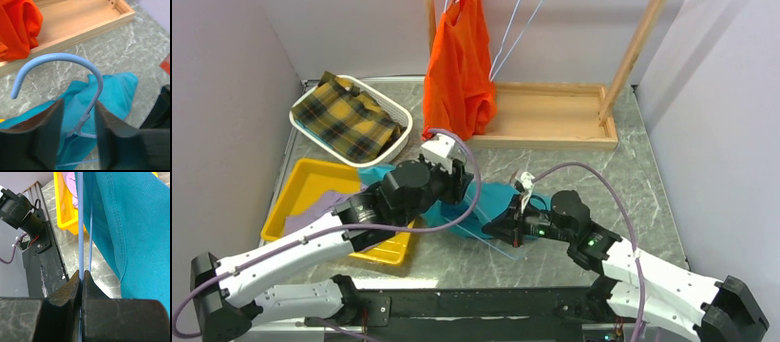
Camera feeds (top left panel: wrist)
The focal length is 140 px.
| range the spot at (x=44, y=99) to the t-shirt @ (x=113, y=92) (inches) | 8 |
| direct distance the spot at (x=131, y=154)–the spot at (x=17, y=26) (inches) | 15 |
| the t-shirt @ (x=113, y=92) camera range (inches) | 14 |
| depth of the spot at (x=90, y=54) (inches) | 20 |
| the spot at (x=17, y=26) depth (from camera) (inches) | 13 |
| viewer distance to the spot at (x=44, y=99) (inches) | 16 |
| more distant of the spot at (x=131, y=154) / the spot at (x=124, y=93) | spot at (x=124, y=93) |
